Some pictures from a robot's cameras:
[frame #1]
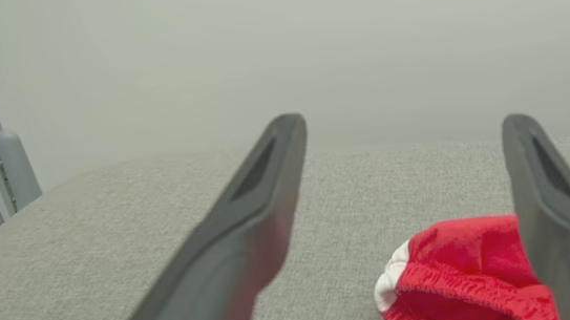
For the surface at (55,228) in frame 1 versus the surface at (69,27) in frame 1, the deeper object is the surface at (69,27) in frame 1.
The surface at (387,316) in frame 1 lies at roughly 25.8 cm from the camera.
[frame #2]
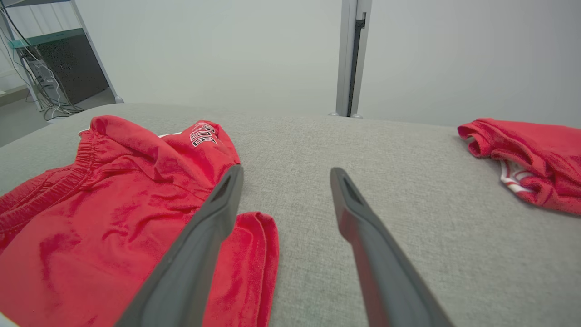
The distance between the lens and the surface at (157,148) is 22.3 cm.
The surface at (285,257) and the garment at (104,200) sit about 19.0 cm from each other.
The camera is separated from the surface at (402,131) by 32.1 cm.
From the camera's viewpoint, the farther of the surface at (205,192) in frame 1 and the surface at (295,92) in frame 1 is the surface at (295,92) in frame 1.
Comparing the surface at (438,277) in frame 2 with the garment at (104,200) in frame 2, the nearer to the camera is the surface at (438,277) in frame 2.
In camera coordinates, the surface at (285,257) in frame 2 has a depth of 16.5 cm.
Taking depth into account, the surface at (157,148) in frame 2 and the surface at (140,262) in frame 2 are 10.9 cm apart.
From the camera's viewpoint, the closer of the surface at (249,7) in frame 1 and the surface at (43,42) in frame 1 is the surface at (249,7) in frame 1.
